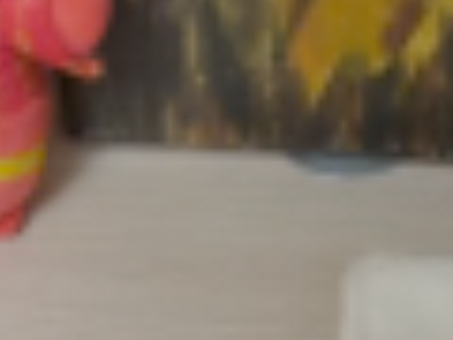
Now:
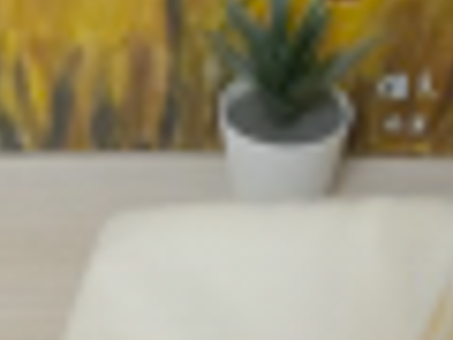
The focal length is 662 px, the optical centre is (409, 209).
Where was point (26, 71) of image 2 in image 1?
out of view
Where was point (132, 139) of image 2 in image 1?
out of view
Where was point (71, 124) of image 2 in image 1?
out of view
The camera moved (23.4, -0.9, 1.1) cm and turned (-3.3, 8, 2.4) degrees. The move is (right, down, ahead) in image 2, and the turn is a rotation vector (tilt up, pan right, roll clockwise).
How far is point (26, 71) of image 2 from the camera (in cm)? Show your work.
Match in image 1: out of view, so can't triangulate
Depth ≈ 27.9 cm
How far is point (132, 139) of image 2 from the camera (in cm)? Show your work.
Match in image 1: out of view, so can't triangulate
Depth ≈ 31.4 cm
